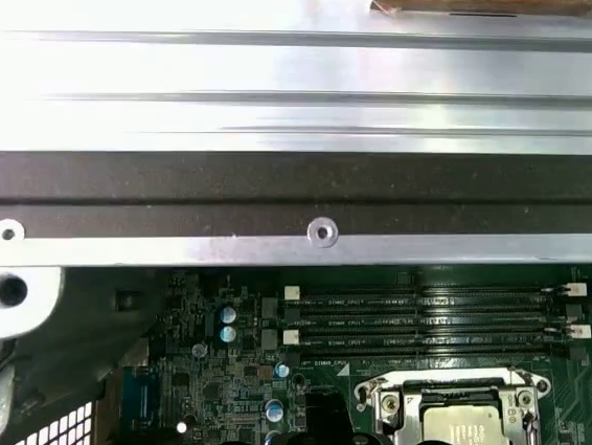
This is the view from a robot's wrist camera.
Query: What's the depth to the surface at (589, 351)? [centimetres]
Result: 21.1 centimetres
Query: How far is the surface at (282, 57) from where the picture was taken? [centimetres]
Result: 26.0 centimetres
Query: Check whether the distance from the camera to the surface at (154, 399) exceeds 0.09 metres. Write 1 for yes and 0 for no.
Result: 1
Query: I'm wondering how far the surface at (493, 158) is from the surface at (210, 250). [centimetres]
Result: 4.9 centimetres
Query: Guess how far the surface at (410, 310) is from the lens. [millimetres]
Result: 211 millimetres
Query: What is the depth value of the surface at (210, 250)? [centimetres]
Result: 6.6 centimetres
